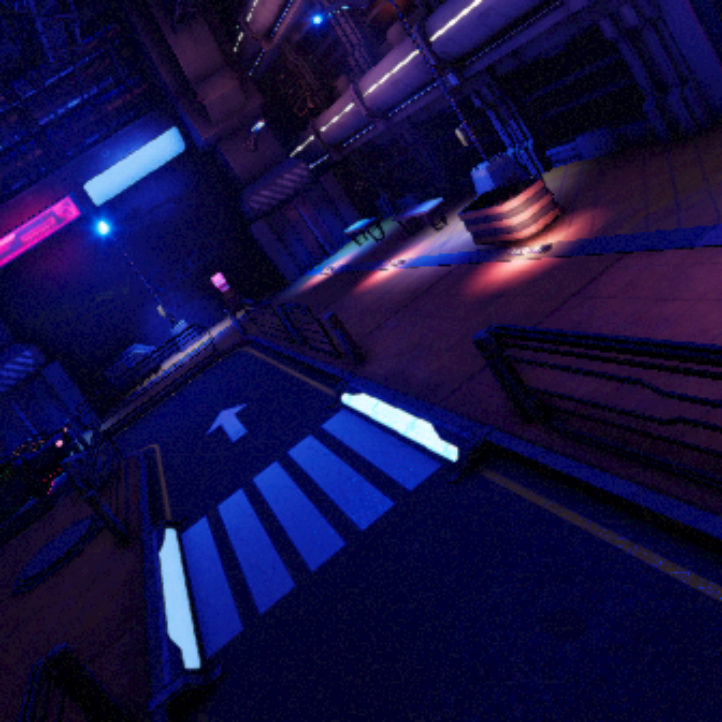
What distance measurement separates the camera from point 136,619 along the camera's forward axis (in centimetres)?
867

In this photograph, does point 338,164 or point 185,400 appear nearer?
point 185,400

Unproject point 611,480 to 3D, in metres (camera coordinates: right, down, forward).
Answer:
(2.00, 0.94, 5.76)

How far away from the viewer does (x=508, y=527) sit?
20.8 feet

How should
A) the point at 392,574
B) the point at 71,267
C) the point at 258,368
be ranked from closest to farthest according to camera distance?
the point at 392,574 → the point at 258,368 → the point at 71,267

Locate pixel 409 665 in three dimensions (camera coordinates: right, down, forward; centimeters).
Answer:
(35, 236, 559)

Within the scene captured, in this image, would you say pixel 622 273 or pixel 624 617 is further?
pixel 622 273

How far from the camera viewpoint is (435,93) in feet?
58.6

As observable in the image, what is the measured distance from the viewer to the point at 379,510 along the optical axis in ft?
26.1

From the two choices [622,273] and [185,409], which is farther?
[185,409]

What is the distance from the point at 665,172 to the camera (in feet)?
38.4

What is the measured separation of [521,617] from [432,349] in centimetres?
594

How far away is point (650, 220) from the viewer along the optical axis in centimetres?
1023

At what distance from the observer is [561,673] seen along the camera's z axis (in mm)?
4724

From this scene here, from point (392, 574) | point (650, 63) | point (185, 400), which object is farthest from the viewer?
point (185, 400)

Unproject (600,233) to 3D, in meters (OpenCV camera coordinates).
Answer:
(3.74, -2.05, 11.00)

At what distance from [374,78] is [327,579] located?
15892mm

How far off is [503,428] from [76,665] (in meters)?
4.76

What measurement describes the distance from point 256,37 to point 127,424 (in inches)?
574

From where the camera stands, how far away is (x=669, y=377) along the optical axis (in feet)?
21.5

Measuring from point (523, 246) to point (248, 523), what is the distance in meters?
7.04

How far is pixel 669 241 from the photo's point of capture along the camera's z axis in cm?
911

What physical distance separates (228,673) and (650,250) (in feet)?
23.7
